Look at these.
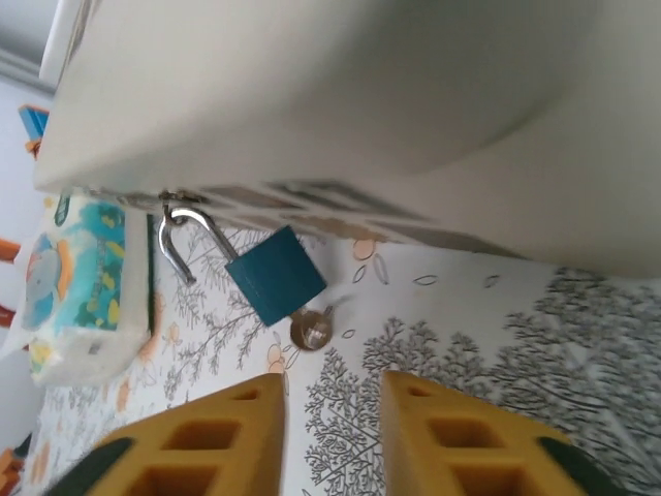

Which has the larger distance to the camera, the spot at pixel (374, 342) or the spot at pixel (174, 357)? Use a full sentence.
Seen from the camera, of the spot at pixel (374, 342) and the spot at pixel (174, 357) the further one is the spot at pixel (174, 357).
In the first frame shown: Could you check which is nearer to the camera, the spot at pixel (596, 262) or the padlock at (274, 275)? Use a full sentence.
Comparing the spot at pixel (596, 262) and the padlock at (274, 275), the smaller distance from the camera belongs to the spot at pixel (596, 262).
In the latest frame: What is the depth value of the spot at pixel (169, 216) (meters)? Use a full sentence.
The depth of the spot at pixel (169, 216) is 0.126 m.
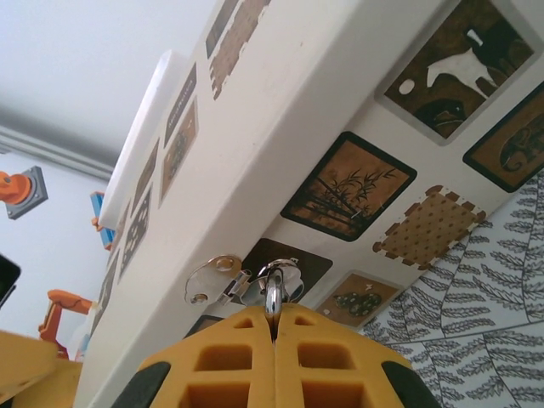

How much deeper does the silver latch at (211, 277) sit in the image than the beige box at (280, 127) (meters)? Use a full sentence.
The silver latch at (211, 277) is more remote from the camera than the beige box at (280, 127) by 0.021 m.
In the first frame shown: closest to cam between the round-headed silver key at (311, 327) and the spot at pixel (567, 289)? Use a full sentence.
Between the round-headed silver key at (311, 327) and the spot at pixel (567, 289), the one closer to the camera is the spot at pixel (567, 289).
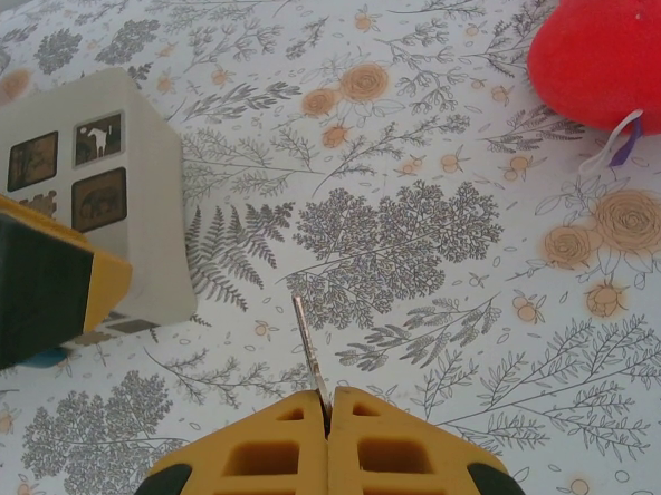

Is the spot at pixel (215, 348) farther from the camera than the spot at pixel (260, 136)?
No.
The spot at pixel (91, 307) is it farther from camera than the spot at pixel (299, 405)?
Yes.
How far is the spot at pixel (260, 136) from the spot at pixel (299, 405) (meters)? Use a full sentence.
distance from the spot at pixel (260, 136) to the spot at pixel (299, 405) is roughly 0.318 m
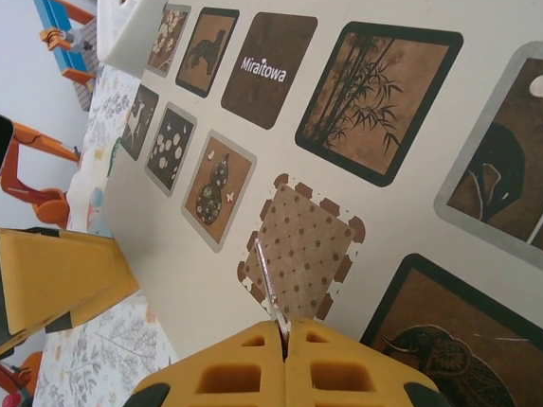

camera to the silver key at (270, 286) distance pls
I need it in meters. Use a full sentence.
Looking through the camera, the silver key at (270, 286) is about 0.112 m away.
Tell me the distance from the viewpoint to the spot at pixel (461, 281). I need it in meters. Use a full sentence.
The z-distance from the camera to the spot at pixel (461, 281) is 0.073 m.
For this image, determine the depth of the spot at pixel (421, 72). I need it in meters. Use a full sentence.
From the viewpoint of this photo, the spot at pixel (421, 72) is 0.087 m away.
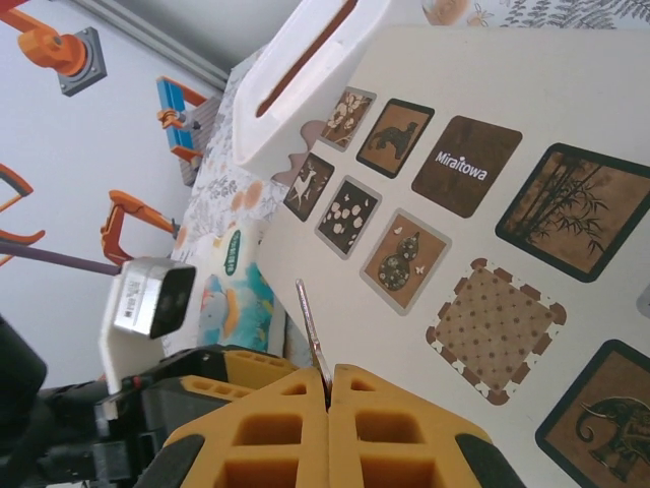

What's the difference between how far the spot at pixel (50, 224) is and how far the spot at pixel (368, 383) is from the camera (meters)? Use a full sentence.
The front-to-back separation from the spot at pixel (368, 383) back to the spot at pixel (50, 224) is 0.542 m.
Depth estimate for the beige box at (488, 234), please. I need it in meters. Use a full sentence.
From the lens, the beige box at (488, 234) is about 0.153 m away.
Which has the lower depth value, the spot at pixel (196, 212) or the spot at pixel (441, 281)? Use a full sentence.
Of the spot at pixel (196, 212) and the spot at pixel (441, 281), nearest the camera position is the spot at pixel (441, 281).
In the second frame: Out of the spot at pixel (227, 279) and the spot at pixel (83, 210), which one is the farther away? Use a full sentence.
From the camera's viewpoint, the farther of the spot at pixel (227, 279) and the spot at pixel (83, 210) is the spot at pixel (83, 210).
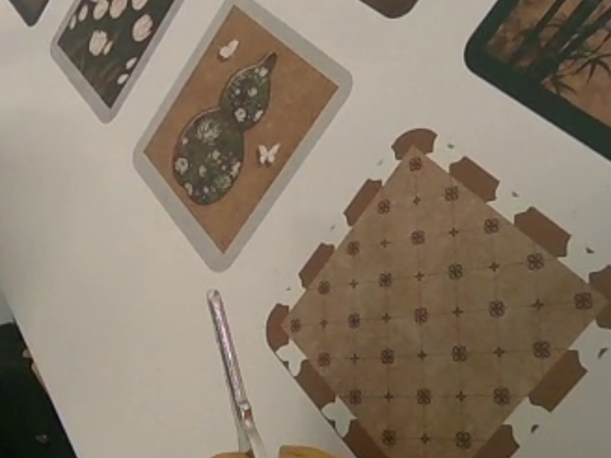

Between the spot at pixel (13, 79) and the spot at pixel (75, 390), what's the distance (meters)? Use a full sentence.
Measured in 3D, the distance from the spot at pixel (13, 79) to the spot at pixel (75, 390) is 0.086 m.
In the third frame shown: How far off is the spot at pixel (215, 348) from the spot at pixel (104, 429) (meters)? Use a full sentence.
The Euclidean distance from the spot at pixel (104, 429) to the spot at pixel (215, 348) measures 0.098 m.
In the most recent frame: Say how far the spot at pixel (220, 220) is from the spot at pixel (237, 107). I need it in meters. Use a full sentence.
The 3D distance between the spot at pixel (220, 220) and the spot at pixel (237, 107) comes to 0.020 m.
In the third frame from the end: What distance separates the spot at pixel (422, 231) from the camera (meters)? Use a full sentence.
The spot at pixel (422, 231) appears at a camera distance of 0.080 m.
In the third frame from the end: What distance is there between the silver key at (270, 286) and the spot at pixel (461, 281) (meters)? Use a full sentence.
As the crow flies, the silver key at (270, 286) to the spot at pixel (461, 281) is 0.055 m.
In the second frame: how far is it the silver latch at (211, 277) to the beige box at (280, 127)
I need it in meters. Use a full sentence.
The distance separating the silver latch at (211, 277) and the beige box at (280, 127) is roughly 0.046 m.
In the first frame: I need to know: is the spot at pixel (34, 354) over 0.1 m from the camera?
Yes.
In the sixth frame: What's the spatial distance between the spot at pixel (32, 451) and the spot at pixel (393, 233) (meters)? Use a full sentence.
The Euclidean distance from the spot at pixel (32, 451) to the spot at pixel (393, 233) measures 0.152 m.
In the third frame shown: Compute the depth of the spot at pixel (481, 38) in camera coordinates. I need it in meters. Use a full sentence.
Relative to the camera, the spot at pixel (481, 38) sits at a depth of 0.358 m.
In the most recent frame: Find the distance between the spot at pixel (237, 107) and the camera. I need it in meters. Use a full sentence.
The camera is separated from the spot at pixel (237, 107) by 0.124 m.
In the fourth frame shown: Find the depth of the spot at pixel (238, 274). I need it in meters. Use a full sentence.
The spot at pixel (238, 274) has a depth from the camera of 0.126 m.
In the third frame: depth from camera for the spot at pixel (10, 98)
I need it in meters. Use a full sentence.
Relative to the camera, the spot at pixel (10, 98) sits at a depth of 0.463 m.
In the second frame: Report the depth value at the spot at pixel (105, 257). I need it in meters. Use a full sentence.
The spot at pixel (105, 257) sits 0.733 m from the camera.
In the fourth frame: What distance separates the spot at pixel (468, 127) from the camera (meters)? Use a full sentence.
The spot at pixel (468, 127) is at a depth of 0.077 m.
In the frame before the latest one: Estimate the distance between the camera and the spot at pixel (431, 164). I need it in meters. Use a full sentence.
The distance between the camera and the spot at pixel (431, 164) comes out to 0.185 m.
